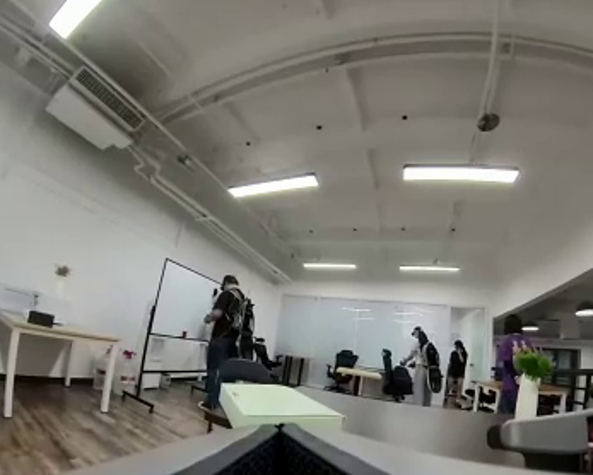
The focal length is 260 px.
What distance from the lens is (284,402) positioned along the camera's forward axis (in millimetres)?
559

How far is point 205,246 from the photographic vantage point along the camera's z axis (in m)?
4.799

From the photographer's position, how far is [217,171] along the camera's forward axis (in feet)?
14.898

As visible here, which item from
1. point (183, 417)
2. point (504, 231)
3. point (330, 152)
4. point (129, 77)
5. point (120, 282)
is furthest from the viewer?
point (504, 231)

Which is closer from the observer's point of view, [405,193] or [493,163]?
[493,163]

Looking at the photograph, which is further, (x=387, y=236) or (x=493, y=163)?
(x=387, y=236)

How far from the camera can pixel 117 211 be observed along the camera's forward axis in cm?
312.0

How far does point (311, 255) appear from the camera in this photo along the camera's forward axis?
692.2cm

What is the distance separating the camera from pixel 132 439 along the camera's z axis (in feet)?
4.577

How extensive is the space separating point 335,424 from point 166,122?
3.853 metres

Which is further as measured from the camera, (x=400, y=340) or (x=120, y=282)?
(x=400, y=340)

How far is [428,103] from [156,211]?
3951 mm

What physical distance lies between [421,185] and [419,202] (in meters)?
0.505

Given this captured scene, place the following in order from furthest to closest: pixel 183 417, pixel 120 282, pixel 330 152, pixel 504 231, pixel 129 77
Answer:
pixel 504 231 → pixel 330 152 → pixel 120 282 → pixel 129 77 → pixel 183 417

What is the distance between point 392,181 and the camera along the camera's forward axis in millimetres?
4211

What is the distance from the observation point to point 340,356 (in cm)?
512.8

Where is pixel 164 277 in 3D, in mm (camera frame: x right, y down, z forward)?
(-1550, 432, 2808)

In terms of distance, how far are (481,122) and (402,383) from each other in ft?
13.920

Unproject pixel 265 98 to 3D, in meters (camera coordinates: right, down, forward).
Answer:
(-0.351, -1.710, 3.077)

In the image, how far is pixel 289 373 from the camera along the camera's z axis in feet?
18.196

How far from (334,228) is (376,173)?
6.969ft

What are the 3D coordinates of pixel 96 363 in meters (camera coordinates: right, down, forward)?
(-2.591, 1.511, 2.519)

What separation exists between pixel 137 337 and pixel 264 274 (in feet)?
12.559
